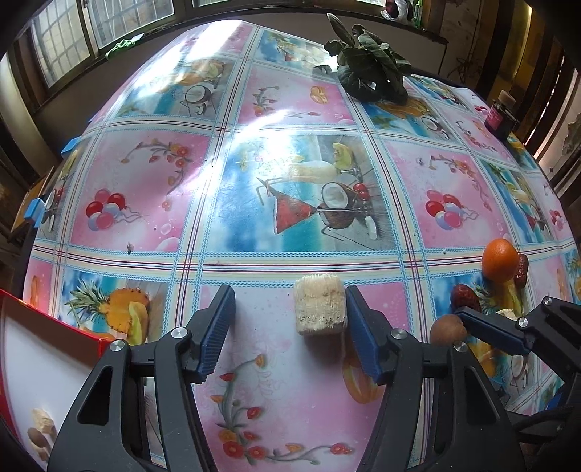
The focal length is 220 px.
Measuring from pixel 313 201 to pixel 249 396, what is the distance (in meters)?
0.13

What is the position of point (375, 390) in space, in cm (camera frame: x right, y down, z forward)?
(4.9, 8.6, 9.7)

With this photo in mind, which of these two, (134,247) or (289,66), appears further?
(289,66)

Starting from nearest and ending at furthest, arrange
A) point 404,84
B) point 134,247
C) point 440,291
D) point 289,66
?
point 440,291 < point 134,247 < point 289,66 < point 404,84

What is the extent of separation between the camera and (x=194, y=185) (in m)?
0.17

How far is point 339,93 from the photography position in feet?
0.84

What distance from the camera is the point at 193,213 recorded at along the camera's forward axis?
15.8 cm

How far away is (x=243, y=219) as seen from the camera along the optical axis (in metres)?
0.15

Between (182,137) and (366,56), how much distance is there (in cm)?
25.5

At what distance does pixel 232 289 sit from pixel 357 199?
0.11 m

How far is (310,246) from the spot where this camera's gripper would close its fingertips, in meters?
0.03

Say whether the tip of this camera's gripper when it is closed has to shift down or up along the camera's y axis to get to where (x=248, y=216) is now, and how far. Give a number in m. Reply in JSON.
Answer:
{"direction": "up", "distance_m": 0.049}

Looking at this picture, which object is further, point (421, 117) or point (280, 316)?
point (421, 117)

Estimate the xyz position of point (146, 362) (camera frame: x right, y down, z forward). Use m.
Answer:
(-0.052, 0.046, 0.061)

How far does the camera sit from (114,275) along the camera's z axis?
133mm

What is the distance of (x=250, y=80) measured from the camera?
0.761 ft

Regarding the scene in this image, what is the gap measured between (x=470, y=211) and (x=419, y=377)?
0.18 m

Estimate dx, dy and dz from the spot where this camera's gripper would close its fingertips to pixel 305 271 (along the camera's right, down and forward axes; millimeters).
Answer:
(11, -14, 3)

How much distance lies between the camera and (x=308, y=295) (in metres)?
0.10

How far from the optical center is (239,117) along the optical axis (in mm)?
213

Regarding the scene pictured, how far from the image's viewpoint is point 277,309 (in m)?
0.12

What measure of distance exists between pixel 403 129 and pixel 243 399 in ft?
0.96

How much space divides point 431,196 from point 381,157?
0.190 feet

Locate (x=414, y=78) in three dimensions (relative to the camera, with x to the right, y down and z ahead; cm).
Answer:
(27.1, -34.0, 33.1)

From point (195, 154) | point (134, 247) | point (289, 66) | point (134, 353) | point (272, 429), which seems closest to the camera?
point (134, 353)

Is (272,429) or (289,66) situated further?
(289,66)

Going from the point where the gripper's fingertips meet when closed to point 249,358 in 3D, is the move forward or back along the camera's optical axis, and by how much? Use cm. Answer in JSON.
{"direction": "back", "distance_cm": 2.1}
